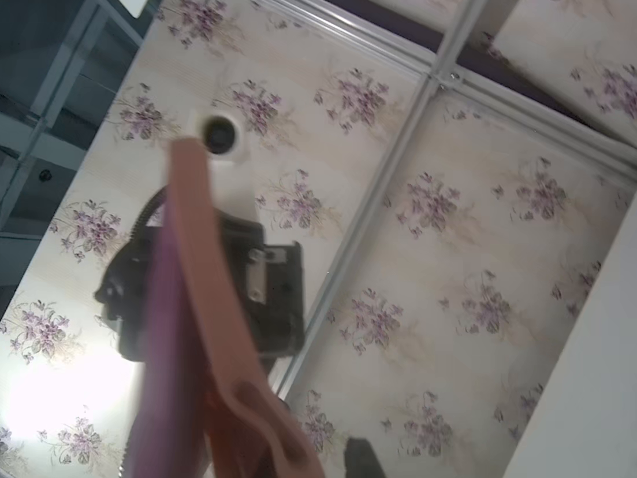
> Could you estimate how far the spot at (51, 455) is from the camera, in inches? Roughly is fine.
29 inches
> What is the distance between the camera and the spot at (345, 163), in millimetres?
747 millimetres
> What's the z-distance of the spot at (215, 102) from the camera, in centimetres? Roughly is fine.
76 centimetres
